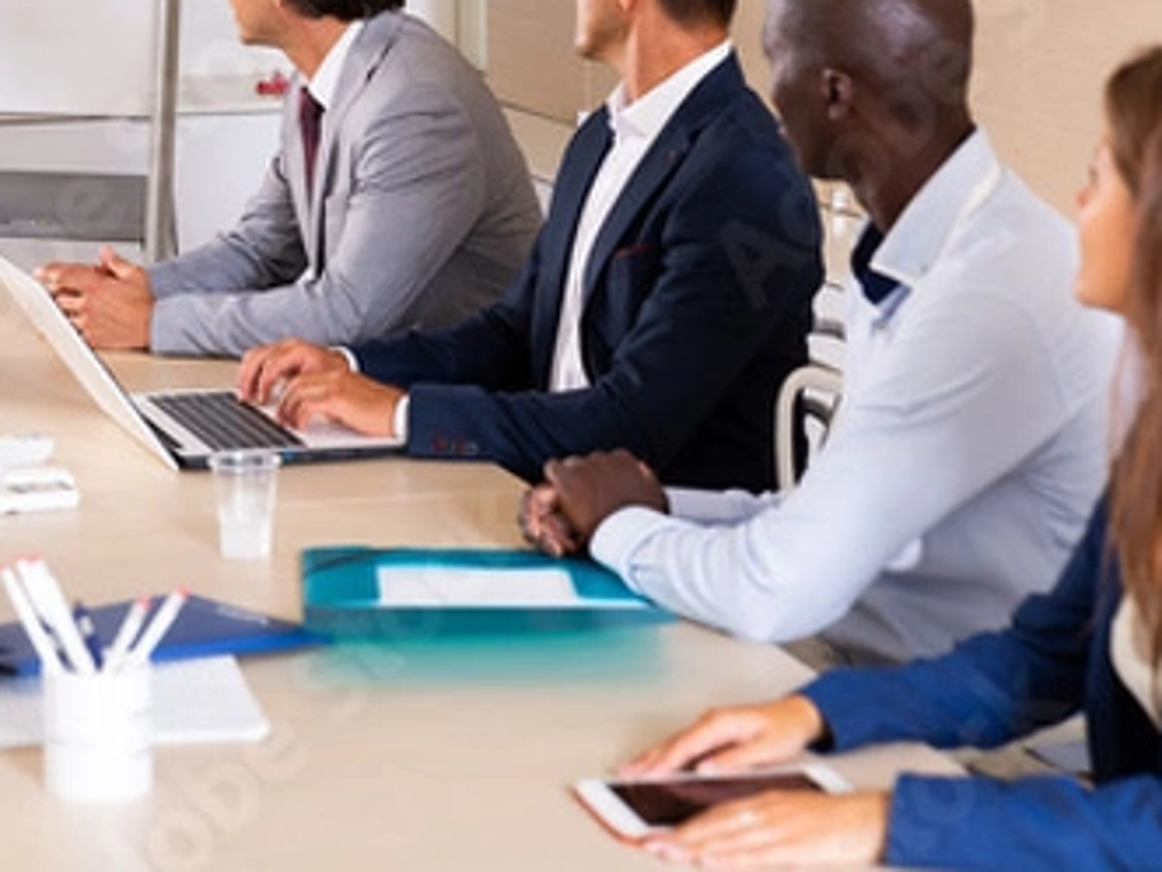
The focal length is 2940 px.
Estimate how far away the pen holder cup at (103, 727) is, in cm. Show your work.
Edges: (96, 672), (96, 804)
Real size ≈ 8.9 cm
Size in pixels = 804 − 672 = 132 px
Depth = focal length × real size ÷ size in pixels = 2940 × 8.9 ÷ 132 = 198.2 cm
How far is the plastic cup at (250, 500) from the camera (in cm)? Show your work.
Edges: (246, 450), (246, 562)
Real size ≈ 10.1 cm
Size in pixels = 562 − 450 = 112 px
Depth = focal length × real size ÷ size in pixels = 2940 × 10.1 ÷ 112 = 265.1 cm
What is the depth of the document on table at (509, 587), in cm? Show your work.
Edges: (377, 600), (640, 600)
Real size ≈ 21.8 cm
Size in pixels = 640 − 377 = 263 px
Depth = focal length × real size ÷ size in pixels = 2940 × 21.8 ÷ 263 = 243.7 cm
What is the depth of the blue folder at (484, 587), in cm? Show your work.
Edges: (302, 617), (669, 617)
Real size ≈ 29.8 cm
Size in pixels = 669 − 302 = 367 px
Depth = focal length × real size ÷ size in pixels = 2940 × 29.8 ÷ 367 = 238.7 cm
